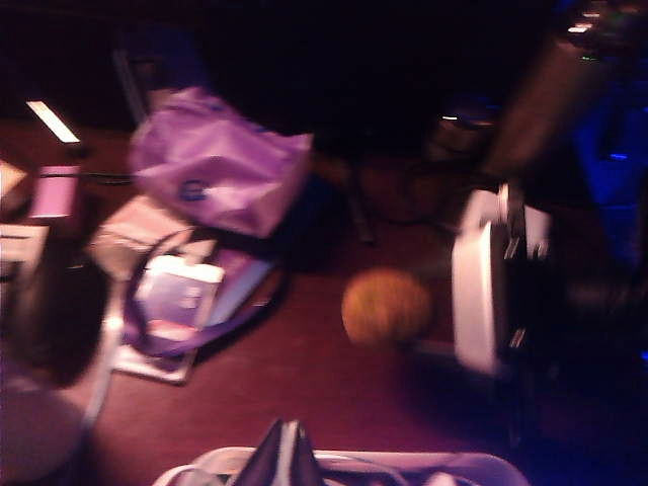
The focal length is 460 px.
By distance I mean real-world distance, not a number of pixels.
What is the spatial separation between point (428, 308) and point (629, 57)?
27.6cm

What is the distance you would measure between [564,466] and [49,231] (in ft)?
1.585

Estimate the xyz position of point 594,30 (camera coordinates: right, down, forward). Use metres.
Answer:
(0.214, -0.174, 0.376)

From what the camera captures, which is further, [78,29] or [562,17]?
[78,29]

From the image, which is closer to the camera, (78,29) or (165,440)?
(165,440)

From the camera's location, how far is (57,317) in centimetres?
35.8

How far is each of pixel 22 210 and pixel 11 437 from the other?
0.839 feet

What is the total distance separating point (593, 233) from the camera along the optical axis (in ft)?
1.717

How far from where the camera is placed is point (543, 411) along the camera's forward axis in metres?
0.413

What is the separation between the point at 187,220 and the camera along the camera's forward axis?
1.459 ft

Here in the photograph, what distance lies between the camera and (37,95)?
480mm

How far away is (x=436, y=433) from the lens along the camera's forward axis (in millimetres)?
390

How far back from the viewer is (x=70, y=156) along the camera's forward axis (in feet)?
1.578

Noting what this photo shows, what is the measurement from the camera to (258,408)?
38.0 cm

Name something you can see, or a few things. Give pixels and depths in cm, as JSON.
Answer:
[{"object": "purple bag", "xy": [218, 163], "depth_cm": 39.1}, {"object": "kiwi", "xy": [385, 309], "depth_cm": 32.4}]

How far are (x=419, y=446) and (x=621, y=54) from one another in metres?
0.367

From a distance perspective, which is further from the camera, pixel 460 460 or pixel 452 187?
pixel 452 187

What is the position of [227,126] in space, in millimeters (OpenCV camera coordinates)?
(-91, -102, 397)
